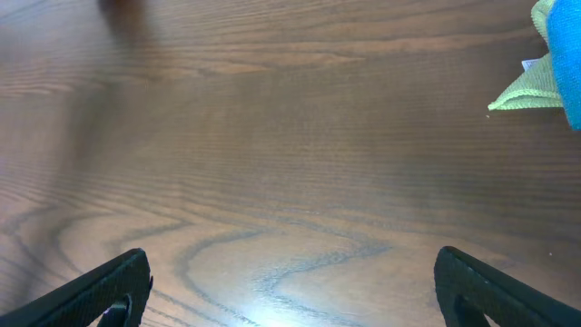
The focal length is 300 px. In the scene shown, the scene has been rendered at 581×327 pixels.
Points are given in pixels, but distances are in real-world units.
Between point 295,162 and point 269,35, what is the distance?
0.547 ft

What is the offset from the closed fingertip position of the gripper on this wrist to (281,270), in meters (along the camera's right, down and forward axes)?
(-0.005, 0.059, 0.161)

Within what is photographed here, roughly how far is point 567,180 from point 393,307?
0.152 meters

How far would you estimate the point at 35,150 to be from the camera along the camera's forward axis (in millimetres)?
441

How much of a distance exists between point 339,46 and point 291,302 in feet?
0.826

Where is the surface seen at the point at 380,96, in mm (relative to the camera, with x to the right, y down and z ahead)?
(87, -61, 275)

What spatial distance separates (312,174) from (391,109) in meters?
0.093

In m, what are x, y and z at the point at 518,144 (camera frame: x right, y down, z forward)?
(0.176, -0.013, 0.222)

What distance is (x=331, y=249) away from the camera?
0.246 metres

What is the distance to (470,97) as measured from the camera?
24.6 cm

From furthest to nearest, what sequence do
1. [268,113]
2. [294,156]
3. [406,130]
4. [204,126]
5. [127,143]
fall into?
[127,143]
[204,126]
[268,113]
[294,156]
[406,130]

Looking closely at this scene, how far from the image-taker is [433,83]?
26.1 centimetres

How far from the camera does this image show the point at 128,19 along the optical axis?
0.469 metres

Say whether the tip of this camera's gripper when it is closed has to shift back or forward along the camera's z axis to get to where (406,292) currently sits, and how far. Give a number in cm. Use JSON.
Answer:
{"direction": "forward", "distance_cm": 12.3}

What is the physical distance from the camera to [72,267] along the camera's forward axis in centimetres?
34.2

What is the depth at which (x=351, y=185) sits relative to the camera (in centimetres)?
25.7

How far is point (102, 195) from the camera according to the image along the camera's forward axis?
0.361 metres

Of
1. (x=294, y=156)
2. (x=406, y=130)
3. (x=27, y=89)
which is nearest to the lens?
(x=406, y=130)

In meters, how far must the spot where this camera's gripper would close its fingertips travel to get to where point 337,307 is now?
0.162

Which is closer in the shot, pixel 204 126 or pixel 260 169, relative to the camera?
pixel 260 169

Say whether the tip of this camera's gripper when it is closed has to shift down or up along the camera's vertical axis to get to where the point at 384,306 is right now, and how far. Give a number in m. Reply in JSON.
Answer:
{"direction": "down", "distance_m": 0.073}

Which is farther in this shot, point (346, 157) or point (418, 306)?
point (346, 157)

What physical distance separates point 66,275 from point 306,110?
0.336 metres

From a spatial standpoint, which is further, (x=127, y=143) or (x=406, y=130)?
(x=127, y=143)

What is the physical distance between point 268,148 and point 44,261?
0.318m

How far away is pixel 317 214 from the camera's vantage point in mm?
260

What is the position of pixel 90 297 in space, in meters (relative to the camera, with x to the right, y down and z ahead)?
(-0.047, 0.032, 0.069)
